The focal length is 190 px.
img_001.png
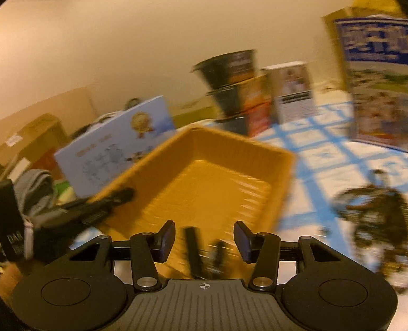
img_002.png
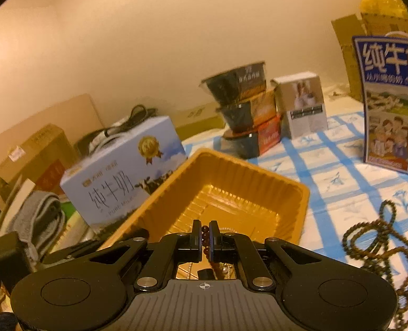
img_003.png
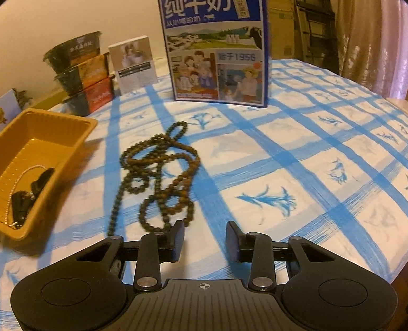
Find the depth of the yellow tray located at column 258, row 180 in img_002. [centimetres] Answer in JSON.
{"estimate_cm": 33.4}
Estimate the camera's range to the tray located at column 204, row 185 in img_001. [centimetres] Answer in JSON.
{"estimate_cm": 34.3}
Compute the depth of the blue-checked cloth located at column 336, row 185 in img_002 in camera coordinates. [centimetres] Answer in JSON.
{"estimate_cm": 32.7}
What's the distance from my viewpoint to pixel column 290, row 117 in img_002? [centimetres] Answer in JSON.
{"estimate_cm": 53.6}
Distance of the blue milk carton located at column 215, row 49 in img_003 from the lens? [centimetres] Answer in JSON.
{"estimate_cm": 35.4}
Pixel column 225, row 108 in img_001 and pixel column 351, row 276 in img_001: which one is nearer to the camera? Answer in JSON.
{"estimate": "pixel column 351, row 276 in img_001"}
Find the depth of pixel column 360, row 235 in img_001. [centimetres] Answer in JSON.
{"estimate_cm": 17.7}
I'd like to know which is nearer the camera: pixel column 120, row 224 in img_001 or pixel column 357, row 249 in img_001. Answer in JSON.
{"estimate": "pixel column 357, row 249 in img_001"}
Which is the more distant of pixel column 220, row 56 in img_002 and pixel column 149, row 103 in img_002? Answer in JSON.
{"estimate": "pixel column 149, row 103 in img_002"}
